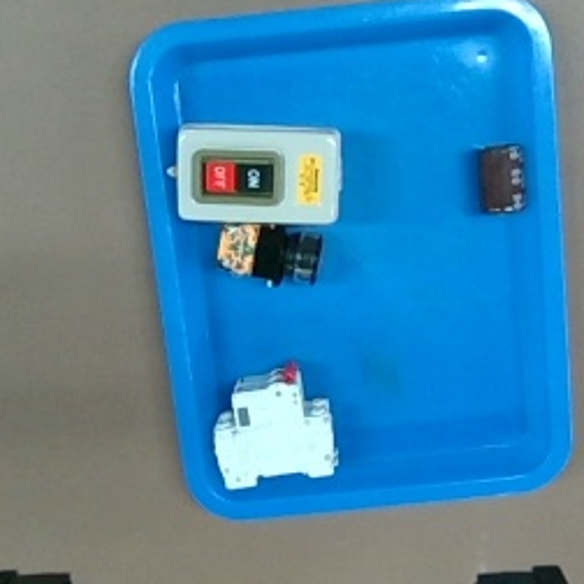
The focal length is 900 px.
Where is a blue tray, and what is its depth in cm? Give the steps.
Pixel: (429, 327)
Edges: (335, 9), (385, 504)
Apparent size = sqrt((385 - 335)**2 + (504 - 9)**2) = 498 px
Physical size ~ 32.7 cm
Distance = focal length * physical size / apparent size = 900 * 32.7 / 498 = 59.1 cm
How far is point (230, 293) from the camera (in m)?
0.610
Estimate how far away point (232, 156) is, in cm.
53.9
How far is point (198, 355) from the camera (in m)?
0.595
